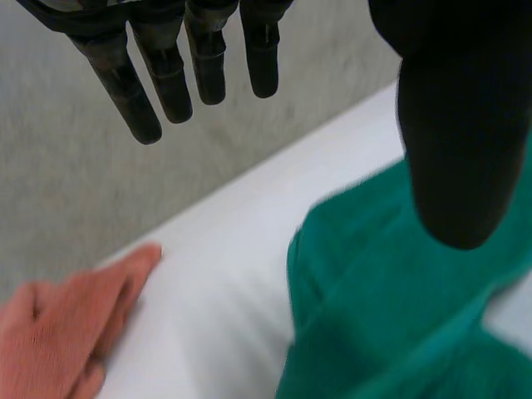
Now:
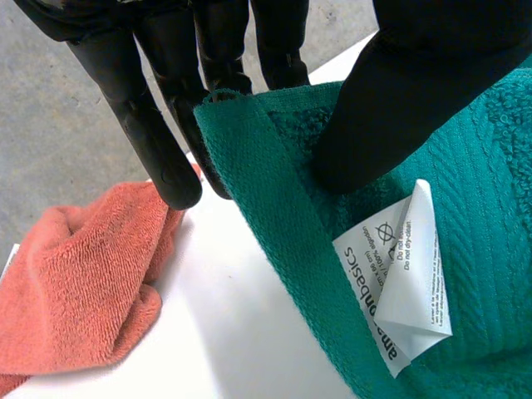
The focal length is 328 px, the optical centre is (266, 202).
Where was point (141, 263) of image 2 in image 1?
[88, 343]
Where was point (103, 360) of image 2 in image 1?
out of view
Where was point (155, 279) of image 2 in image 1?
[105, 354]
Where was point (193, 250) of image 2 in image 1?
[140, 327]
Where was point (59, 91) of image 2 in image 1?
[46, 176]
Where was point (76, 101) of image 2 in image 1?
[61, 184]
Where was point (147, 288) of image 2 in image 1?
[93, 364]
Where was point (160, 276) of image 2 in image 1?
[109, 351]
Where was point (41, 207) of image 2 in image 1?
[18, 276]
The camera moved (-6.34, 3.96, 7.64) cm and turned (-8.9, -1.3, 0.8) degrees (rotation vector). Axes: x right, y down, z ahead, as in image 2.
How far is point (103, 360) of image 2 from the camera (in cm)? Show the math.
In image 1: out of view, so can't triangulate
Depth by eye ≈ 22.7 cm
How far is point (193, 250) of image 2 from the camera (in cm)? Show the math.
In image 1: (140, 327)
Lens distortion: small
Without the rotation = (140, 327) rotated by (8.9, 1.3, -0.8) degrees = (155, 272)
Shift in x = 155 - 193 = -38 px
Pixels from centre = 155 - 266 = -111 px
Depth = (focal length * move right - pixels from centre * move ahead) / shift = (328 * (-6.34) - (-111) * 7.64) / (-38) = (-2079.52 - (-848.04)) / (-38) = -1231.48 / (-38) = 32.4 cm
